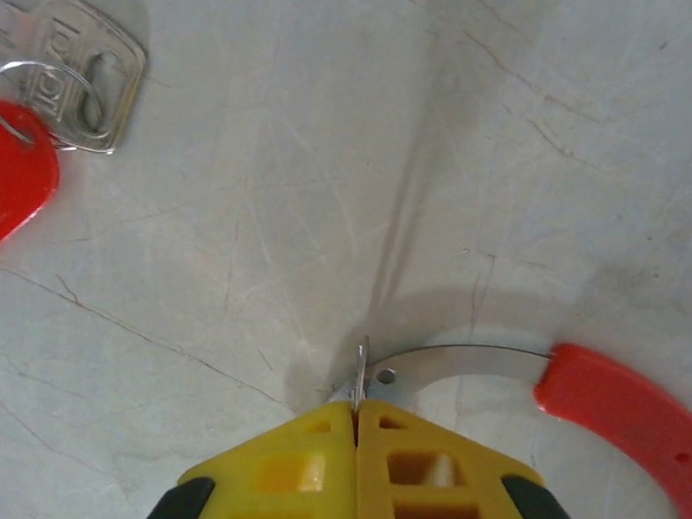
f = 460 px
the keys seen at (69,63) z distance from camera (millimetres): 81
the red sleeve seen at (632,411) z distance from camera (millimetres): 103
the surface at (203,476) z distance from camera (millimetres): 65
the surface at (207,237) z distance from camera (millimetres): 95
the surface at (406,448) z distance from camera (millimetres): 72
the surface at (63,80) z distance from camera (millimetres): 82
